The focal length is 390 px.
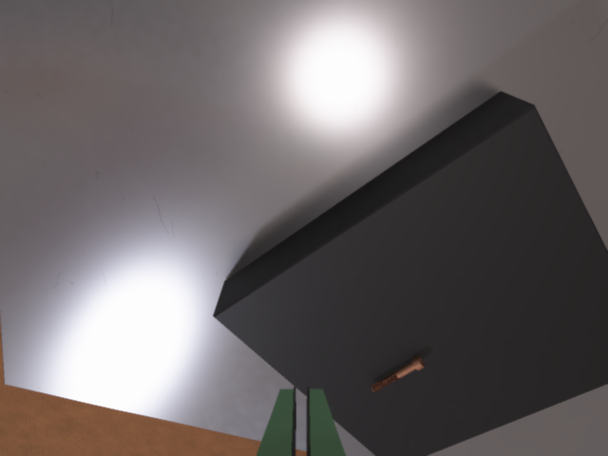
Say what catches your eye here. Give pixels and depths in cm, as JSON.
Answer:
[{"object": "bolt", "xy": [399, 373], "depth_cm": 20.2}, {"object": "box", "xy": [439, 289], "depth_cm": 18.1}]

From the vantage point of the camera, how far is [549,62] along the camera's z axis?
0.528ft

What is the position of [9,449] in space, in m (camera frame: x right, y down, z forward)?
(-1.054, 0.792, 1.386)

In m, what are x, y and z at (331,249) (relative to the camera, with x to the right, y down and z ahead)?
(0.012, 0.009, 0.171)

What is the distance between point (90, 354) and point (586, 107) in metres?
0.305

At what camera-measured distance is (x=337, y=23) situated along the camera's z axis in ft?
0.511

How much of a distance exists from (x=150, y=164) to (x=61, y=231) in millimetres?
67

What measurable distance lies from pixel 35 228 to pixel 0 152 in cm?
4.2

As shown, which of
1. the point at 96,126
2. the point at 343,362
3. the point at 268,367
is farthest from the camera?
the point at 268,367

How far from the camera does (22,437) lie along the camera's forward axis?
1348mm

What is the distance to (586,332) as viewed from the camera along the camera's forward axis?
192mm

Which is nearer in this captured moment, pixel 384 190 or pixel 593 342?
pixel 384 190

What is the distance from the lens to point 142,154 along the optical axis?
18.4cm

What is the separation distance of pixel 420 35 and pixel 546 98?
0.063 metres

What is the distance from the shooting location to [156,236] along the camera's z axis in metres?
0.206

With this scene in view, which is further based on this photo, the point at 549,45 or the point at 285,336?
the point at 285,336

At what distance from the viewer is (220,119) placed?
0.575 feet

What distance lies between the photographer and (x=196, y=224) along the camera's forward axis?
202 millimetres
